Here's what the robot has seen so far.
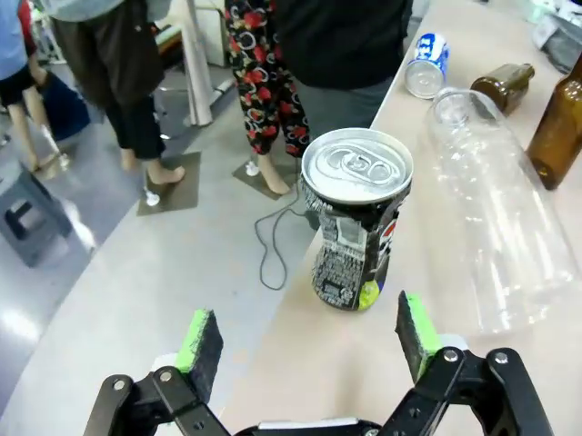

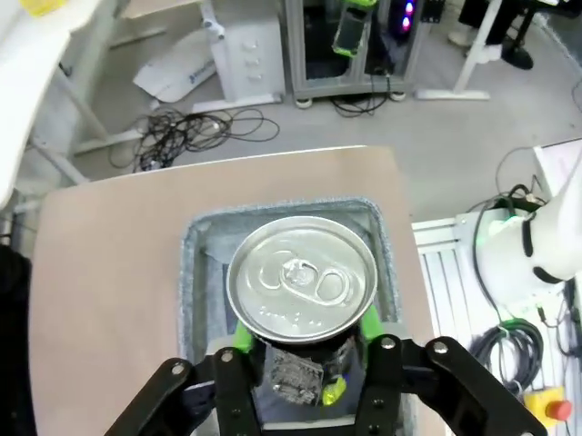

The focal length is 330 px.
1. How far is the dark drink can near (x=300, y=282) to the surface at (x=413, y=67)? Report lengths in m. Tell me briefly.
approx 1.631 metres
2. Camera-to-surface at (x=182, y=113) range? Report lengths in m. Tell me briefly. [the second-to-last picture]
Its depth is about 1.926 metres.
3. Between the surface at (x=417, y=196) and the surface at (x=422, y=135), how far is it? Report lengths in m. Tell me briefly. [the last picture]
The distance is about 0.353 metres.
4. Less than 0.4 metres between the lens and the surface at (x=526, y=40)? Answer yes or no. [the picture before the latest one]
no
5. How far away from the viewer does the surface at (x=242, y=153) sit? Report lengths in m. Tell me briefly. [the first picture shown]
1.660 metres from the camera.
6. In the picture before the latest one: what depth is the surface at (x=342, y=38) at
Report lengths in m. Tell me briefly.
It's about 0.568 metres away.
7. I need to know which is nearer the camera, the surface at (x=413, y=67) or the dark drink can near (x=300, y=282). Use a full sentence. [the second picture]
It looks like the dark drink can near (x=300, y=282) is nearer.
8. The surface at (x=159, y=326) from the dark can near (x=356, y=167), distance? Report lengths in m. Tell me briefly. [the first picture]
About 1.167 metres, straight-line.
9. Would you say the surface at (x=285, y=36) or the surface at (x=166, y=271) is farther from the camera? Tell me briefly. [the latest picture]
I think the surface at (x=285, y=36).
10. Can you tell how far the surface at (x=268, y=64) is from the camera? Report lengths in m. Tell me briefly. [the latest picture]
Its depth is about 1.423 metres.
